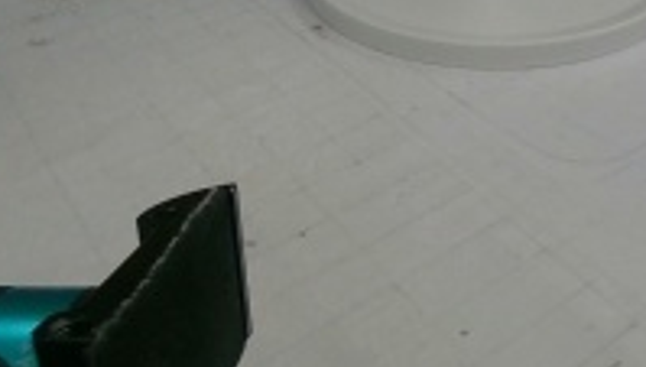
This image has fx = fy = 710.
i need the depth for the spot at (524,209)
=> About 24.0 cm.
The spot at (105,241) is less than 10 cm from camera, true? Return a boolean.
=> False
Report the depth value at the spot at (92,251).
=> About 25.3 cm.
